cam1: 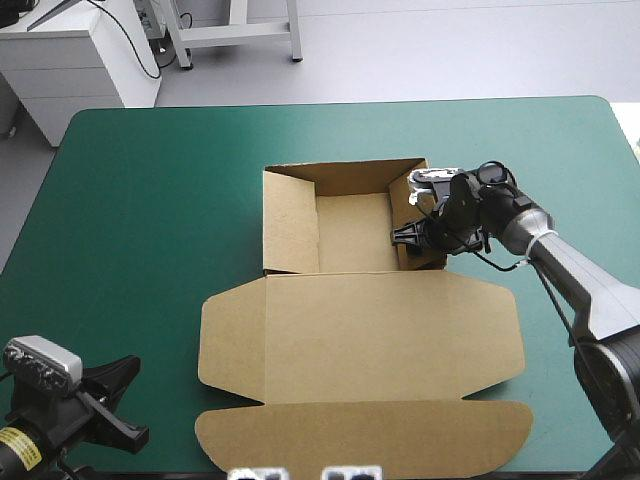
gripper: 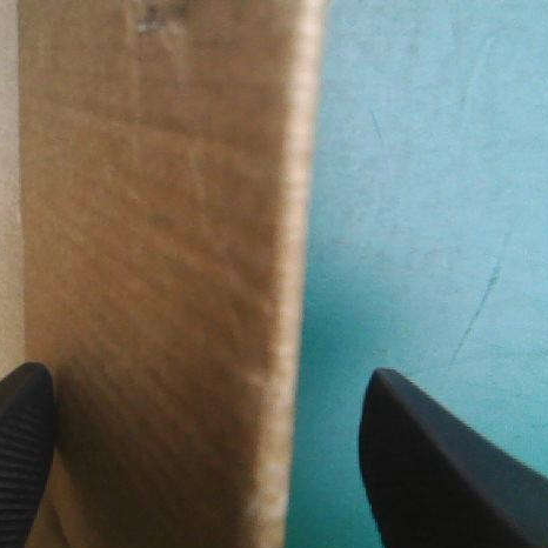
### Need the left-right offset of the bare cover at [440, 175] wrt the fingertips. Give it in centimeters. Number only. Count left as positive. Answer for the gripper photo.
-6.6

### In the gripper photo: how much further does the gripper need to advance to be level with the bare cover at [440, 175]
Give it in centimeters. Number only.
6.1

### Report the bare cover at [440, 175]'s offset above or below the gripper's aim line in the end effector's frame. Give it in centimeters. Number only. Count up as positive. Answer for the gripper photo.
+3.6

